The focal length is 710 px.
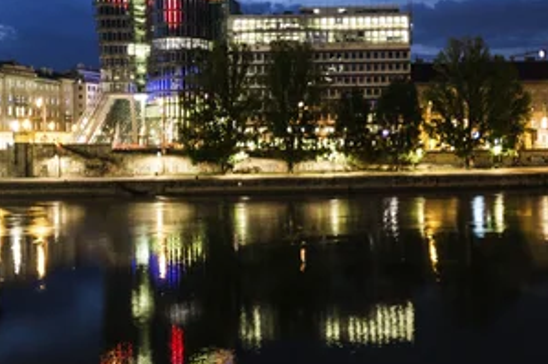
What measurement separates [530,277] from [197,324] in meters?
18.5

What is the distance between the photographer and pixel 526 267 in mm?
40287

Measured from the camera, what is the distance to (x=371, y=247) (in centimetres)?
4860

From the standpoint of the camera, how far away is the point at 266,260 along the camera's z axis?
44.9 m

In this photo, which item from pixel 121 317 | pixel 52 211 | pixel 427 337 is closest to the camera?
pixel 427 337

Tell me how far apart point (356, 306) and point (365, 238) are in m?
20.0

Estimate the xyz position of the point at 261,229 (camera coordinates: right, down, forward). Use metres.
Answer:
(-0.96, 3.91, 59.39)

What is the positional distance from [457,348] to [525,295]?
9.17 metres

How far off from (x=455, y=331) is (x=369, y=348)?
4113mm

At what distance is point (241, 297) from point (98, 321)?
6803 millimetres

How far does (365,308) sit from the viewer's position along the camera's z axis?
32615 mm

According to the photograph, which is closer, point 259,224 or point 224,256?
point 224,256

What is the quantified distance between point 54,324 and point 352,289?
14.1 metres

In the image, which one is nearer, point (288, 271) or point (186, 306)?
point (186, 306)

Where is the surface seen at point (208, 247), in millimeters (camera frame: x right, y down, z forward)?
(-4488, 4560, 50452)

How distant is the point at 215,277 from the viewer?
40528 mm

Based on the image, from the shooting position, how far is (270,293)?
119 ft

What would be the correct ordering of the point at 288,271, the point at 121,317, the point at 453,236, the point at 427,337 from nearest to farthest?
the point at 427,337 < the point at 121,317 < the point at 288,271 < the point at 453,236

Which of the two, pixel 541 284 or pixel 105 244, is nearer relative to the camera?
pixel 541 284

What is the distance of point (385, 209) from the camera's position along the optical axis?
72376 millimetres

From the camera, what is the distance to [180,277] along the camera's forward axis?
4081 cm

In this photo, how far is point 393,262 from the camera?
141 ft

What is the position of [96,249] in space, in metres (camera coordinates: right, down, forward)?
(-12.28, 4.68, 51.39)
